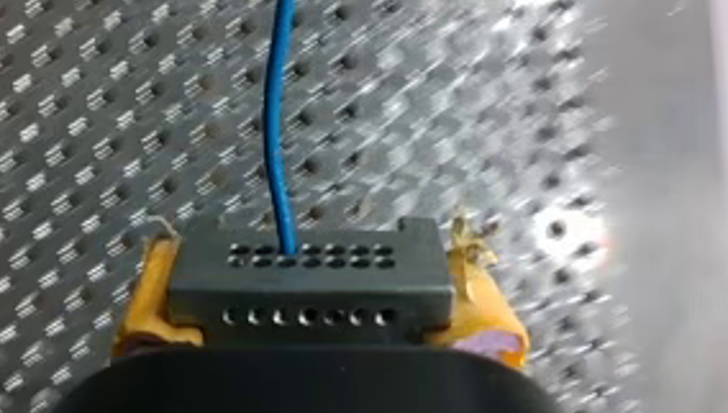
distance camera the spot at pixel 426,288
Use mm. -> Around 114 mm.
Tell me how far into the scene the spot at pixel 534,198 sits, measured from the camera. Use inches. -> The camera is 12.9 in from the spot at pixel 534,198.
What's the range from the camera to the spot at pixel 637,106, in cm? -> It's roughly 32.9 cm from the lens.
